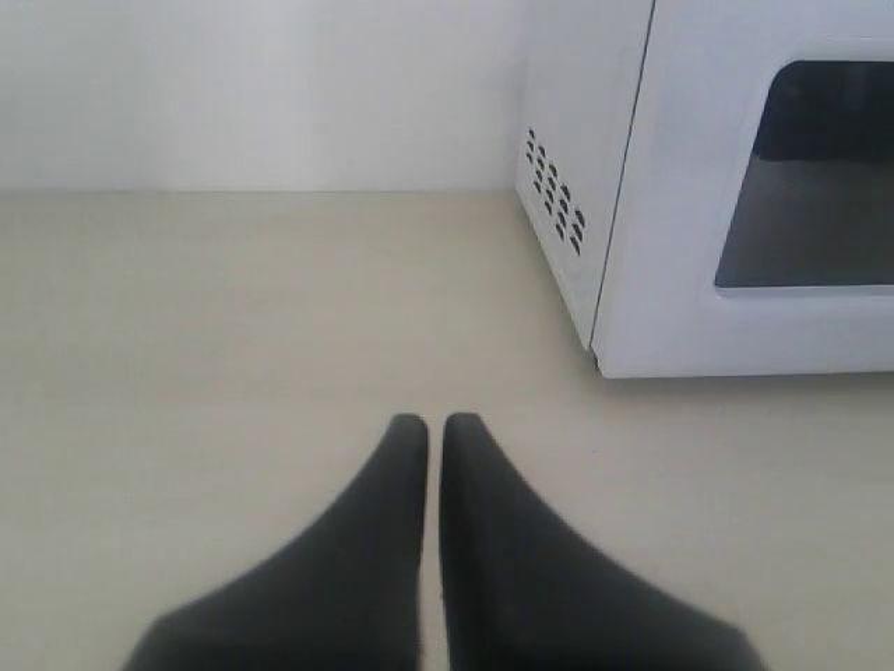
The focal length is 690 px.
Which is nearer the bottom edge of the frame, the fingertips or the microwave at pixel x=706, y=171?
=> the fingertips
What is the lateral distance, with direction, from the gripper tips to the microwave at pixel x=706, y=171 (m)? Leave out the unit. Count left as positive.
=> -0.121
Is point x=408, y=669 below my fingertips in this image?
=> yes
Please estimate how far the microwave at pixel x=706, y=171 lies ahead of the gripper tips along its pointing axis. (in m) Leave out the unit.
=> 0.224
